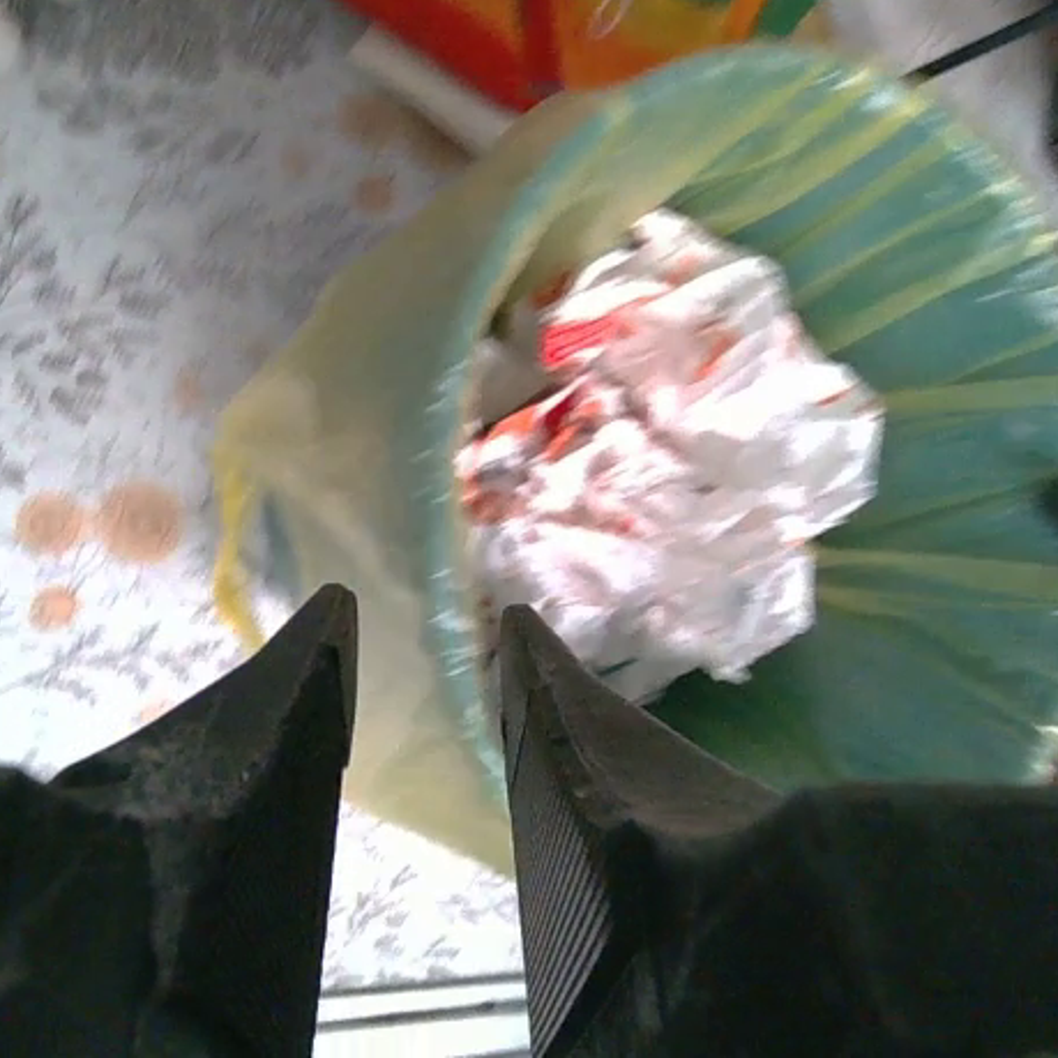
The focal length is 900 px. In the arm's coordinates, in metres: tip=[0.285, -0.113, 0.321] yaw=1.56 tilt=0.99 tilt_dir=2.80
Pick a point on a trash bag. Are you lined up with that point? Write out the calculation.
Trash bag: pixel (946, 664)
Spot straight below the gripper: (142, 553)
Offset right in the image ≈ 0.218 m
Offset up in the image ≈ -0.026 m
Image right, in the arm's axes = (cos(yaw), sin(yaw)) = (cos(1.56), sin(1.56)) = (0.011, 1.000)
Image up, in the arm's axes = (-sin(yaw), cos(yaw)) = (-1.000, 0.011)
Move = offset right × image right + offset up × image up = 0.218 × (0.011, 1.000) + (-0.026) × (-1.000, 0.011) = (0.028, 0.218) m
New position = tip + move = (0.285, -0.113) + (0.028, 0.218) = (0.313, 0.105) m
Length of the move = √(0.028² + 0.218²) = 0.220 m
Lined up (within 0.02 m)? 0.220 ≥ 0.02, so no
